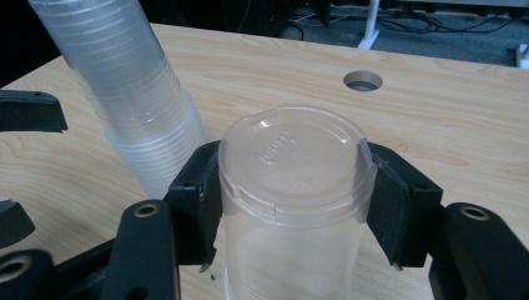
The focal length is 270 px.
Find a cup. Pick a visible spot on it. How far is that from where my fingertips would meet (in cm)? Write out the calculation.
Where the fingertips would meet: at (285, 165), depth ≈ 11.2 cm
Cup: at (298, 169), depth ≈ 8.6 cm
Forward = object depth − fingertip depth = 8.6 − 11.2 = -2.6 cm
Right of the fingertips ≈ 0.2 cm
Down from the fingertips ≈ 0.0 cm
Distance = √(forward² + right² + down²) = √((-2.6)² + 0.2² + 0.0²) = 2.6 cm
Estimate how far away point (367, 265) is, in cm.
20.3
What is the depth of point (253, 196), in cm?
7.6
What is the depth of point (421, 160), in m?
0.26
